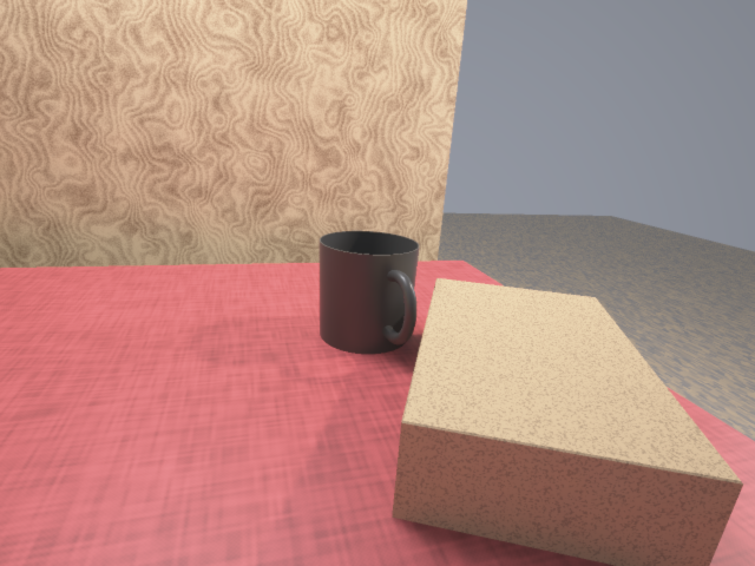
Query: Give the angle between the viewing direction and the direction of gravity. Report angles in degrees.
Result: 71
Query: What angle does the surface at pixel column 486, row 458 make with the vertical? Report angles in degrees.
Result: 0
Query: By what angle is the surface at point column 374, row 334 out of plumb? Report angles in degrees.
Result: 2
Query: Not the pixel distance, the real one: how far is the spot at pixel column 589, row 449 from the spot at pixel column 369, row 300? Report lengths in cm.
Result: 21.2
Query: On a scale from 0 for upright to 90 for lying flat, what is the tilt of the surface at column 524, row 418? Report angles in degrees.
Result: 90
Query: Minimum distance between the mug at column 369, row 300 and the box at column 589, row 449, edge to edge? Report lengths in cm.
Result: 0.9
